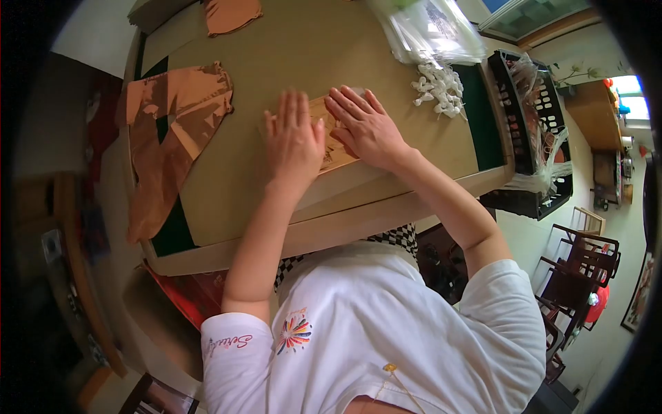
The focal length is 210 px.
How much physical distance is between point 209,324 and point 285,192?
8.78 inches

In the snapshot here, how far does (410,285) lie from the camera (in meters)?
0.28

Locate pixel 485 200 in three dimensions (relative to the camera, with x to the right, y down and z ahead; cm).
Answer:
(47.9, -1.6, 56.2)

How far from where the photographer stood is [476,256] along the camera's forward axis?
0.869 ft

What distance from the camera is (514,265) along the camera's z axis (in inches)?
7.77

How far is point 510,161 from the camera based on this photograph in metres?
0.38

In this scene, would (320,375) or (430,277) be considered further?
(430,277)

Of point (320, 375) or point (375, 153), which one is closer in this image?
point (320, 375)

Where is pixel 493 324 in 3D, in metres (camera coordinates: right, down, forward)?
(0.176, 0.134, 0.160)

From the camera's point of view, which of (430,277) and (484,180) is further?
(430,277)

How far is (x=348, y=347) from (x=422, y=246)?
2.212 feet

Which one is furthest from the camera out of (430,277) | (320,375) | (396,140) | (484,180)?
(430,277)

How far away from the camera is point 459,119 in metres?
0.35

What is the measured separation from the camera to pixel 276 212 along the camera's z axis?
0.930 feet

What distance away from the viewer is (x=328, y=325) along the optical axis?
0.24 m

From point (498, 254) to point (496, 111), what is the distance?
0.35m

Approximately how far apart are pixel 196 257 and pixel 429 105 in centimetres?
53.3

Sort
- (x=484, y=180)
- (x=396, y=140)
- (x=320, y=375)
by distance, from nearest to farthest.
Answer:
(x=320, y=375) → (x=396, y=140) → (x=484, y=180)

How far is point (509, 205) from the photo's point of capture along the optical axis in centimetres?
45.5

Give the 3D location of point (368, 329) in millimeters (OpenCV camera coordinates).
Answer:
(40, 155, 230)

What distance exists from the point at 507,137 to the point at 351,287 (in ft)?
1.62

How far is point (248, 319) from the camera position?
24.7 cm

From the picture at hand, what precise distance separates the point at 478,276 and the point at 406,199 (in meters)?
0.19
